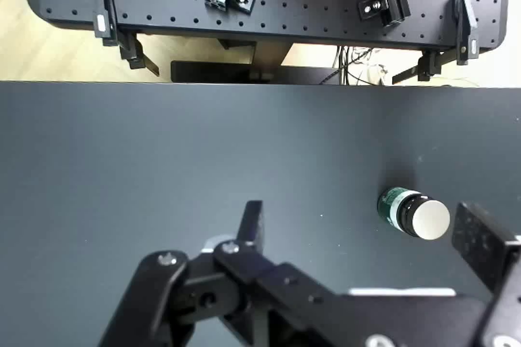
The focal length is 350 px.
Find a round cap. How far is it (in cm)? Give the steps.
Pixel: (431, 215)
Opposite edges: (417, 234), (445, 206)
Apparent size = sqrt((445 - 417)**2 + (234 - 206)**2) = 40 px
Physical size ~ 5.5 cm
Distance = focal length * physical size / apparent size = 350 * 5.5 / 40 = 48.1 cm
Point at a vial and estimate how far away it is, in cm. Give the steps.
Pixel: (410, 210)
Opposite edges: (404, 232), (422, 194)
Apparent size = sqrt((422 - 404)**2 + (232 - 194)**2) = 42 px
Physical size ~ 6.1 cm
Distance = focal length * physical size / apparent size = 350 * 6.1 / 42 = 50.8 cm
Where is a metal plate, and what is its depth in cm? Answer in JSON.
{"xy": [313, 22], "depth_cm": 52.3}
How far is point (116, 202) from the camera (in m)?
0.527
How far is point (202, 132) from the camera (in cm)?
53.7
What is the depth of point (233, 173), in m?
0.551
